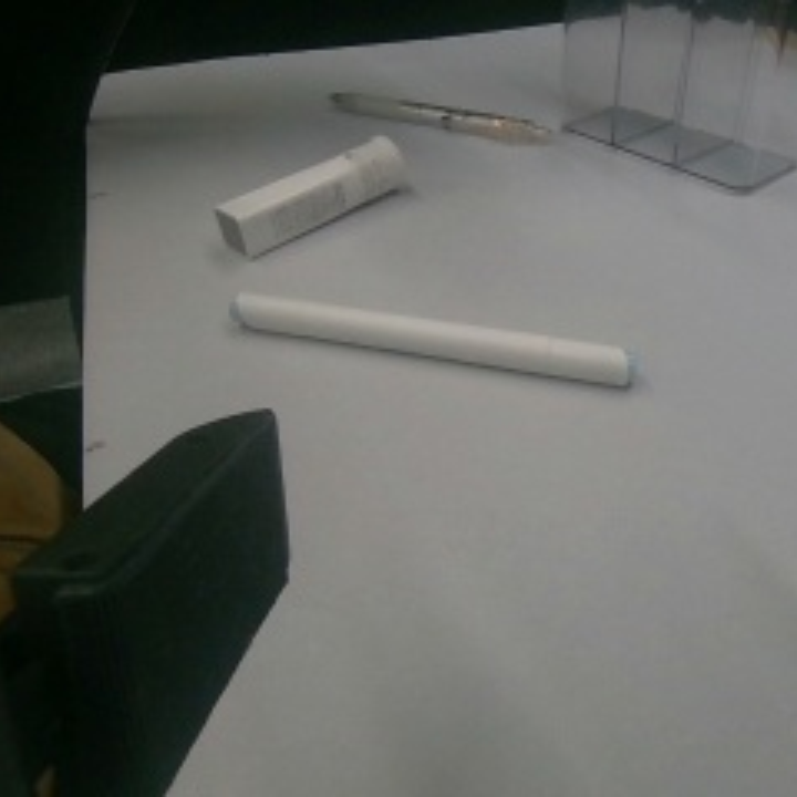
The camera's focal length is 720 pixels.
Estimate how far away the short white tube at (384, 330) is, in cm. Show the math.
True span ≈ 14.4 cm
Opposite edges: (233, 307), (633, 369)
Span in pixels = √((633 - 233)² + (369 - 307)²) = 405 px
Depth = focal length × true span / span in pixels = 720 × 14.4 / 405 = 25.6 cm
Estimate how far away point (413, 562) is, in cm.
18.8
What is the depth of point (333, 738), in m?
0.153
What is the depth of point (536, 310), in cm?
27.8
